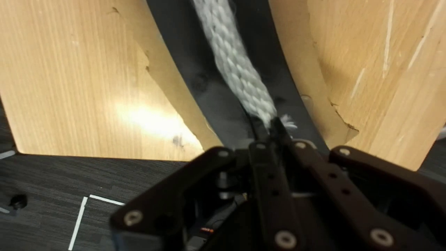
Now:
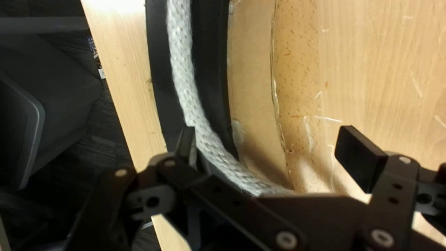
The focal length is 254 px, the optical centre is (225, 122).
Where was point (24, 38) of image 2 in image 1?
out of view
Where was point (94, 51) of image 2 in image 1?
out of view
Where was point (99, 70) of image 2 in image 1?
out of view
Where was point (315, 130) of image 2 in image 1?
out of view
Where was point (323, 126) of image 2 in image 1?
out of view
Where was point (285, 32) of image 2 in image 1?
out of view
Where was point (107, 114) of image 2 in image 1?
out of view
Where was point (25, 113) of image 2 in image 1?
out of view
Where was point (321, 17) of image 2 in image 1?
out of view
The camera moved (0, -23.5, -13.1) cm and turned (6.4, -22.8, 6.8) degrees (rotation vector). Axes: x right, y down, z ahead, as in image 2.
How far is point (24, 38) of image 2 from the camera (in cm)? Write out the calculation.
In image 1: out of view, so can't triangulate
Estimated depth ≈ 122.3 cm
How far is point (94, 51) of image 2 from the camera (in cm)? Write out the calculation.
In image 1: out of view, so can't triangulate
Estimated depth ≈ 128.2 cm
